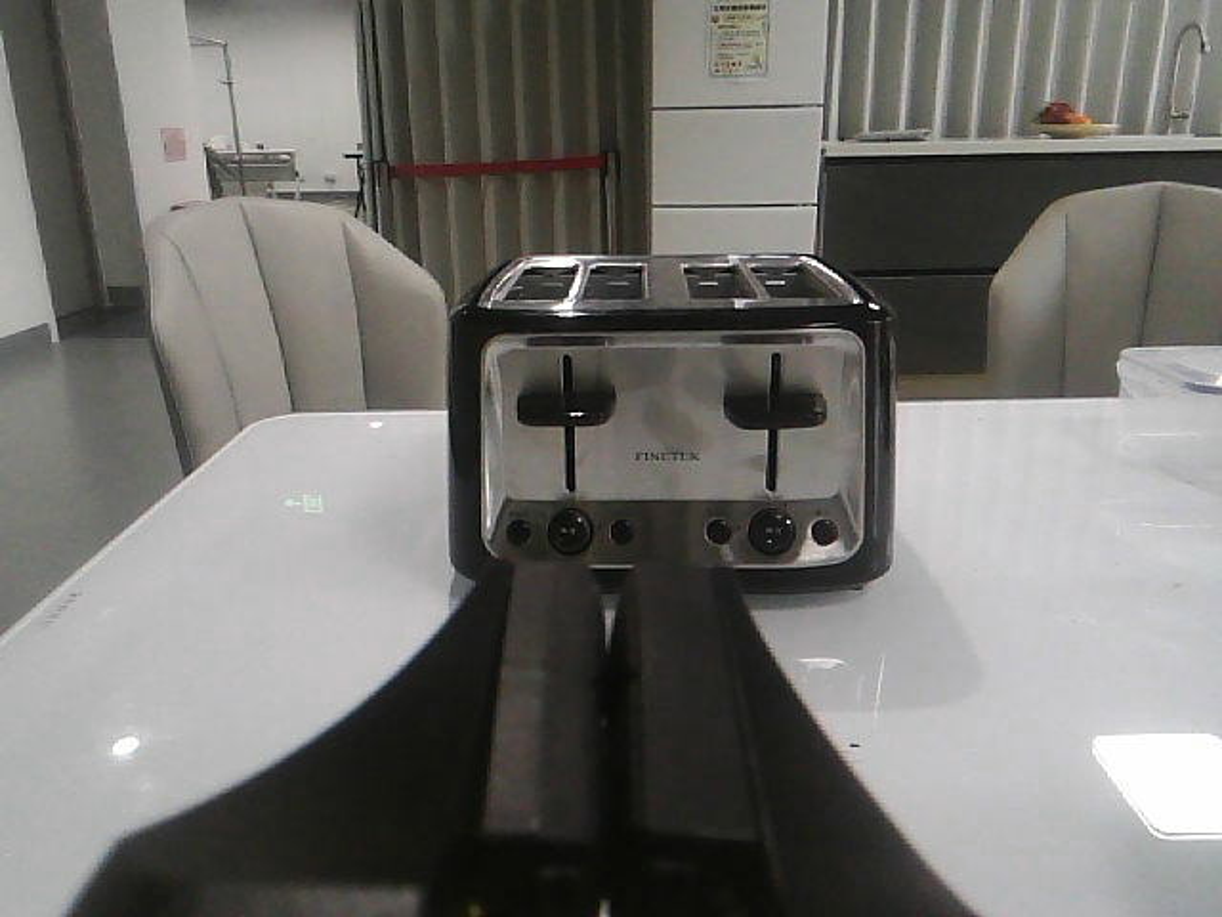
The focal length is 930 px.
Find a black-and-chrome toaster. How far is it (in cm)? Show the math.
Pixel: (676, 409)
Edges: (451, 423), (892, 423)
Span in pixels = 892 - 451 = 441 px
Actual span ~ 24.7 cm
Distance from the camera = focal length * actual span / span in pixels = 930 * 24.7 / 441 = 52.1 cm
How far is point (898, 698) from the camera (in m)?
0.460
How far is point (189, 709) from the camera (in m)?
0.463
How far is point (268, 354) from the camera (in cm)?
150.5
